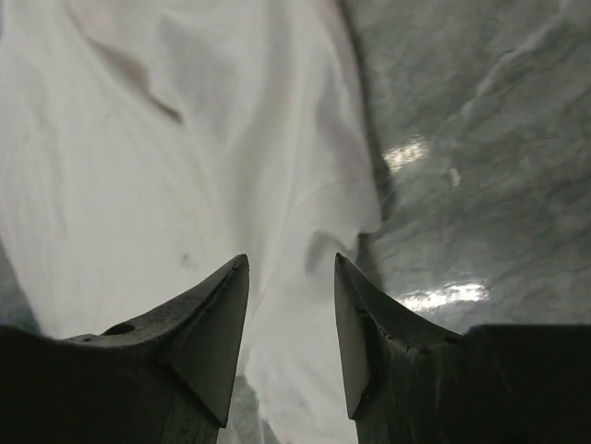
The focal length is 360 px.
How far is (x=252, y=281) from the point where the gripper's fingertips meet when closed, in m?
0.13

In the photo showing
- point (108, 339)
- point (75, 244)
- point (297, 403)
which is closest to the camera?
point (108, 339)

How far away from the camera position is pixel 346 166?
8.36 inches

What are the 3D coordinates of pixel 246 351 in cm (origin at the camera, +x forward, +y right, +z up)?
(29.6, -4.6, -10.7)

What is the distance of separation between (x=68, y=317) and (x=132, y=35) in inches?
15.54

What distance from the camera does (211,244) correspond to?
0.29 m

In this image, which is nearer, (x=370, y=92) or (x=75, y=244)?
(x=370, y=92)

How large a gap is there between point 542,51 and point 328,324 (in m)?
0.19

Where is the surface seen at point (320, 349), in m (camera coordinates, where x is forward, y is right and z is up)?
(0.251, 0.013, -0.089)

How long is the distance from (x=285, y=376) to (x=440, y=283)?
0.481 feet

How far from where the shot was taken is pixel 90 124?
0.36m

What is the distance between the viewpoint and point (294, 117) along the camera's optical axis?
227 millimetres

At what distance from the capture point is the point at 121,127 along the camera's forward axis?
335 millimetres

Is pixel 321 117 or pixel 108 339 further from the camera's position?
pixel 321 117

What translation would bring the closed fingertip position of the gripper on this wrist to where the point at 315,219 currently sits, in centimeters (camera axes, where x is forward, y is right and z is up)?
(7.1, 1.3, 1.9)

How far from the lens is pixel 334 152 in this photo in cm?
21.5

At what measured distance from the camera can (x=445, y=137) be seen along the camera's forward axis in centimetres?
17.9

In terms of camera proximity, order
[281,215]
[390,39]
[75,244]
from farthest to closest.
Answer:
[75,244] → [281,215] → [390,39]

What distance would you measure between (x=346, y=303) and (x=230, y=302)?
0.04 metres

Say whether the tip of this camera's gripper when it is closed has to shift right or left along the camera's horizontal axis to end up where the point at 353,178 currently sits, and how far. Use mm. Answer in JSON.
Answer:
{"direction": "right", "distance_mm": 35}

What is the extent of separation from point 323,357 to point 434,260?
109 mm

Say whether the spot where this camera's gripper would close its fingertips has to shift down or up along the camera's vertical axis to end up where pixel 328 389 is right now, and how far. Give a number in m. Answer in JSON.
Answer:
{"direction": "down", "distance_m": 0.101}

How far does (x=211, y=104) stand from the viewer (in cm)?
26.5

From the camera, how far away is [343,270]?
126mm

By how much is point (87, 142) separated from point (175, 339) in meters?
0.38

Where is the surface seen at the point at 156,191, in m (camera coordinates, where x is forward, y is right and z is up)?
(0.324, -0.131, 0.025)

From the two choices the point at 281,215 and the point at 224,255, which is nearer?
the point at 281,215
